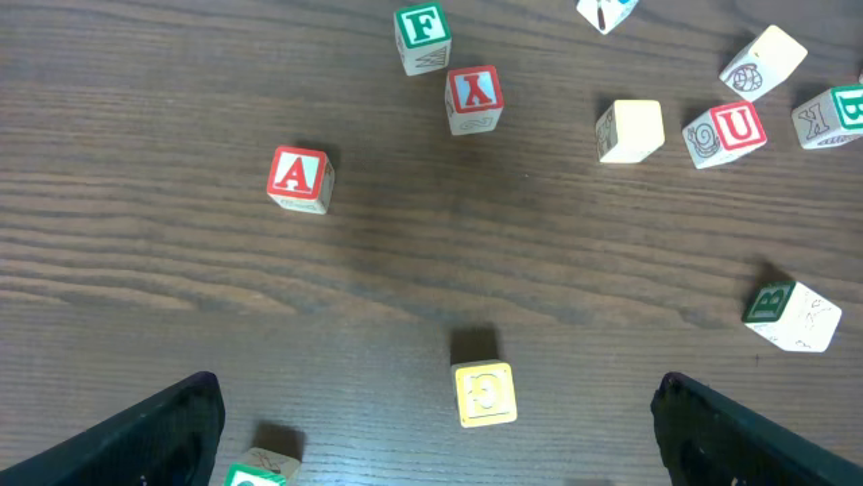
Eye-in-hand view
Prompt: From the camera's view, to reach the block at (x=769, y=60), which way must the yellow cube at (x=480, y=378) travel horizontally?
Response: Right.

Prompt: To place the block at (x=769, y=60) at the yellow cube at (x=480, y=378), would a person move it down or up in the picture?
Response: Down.

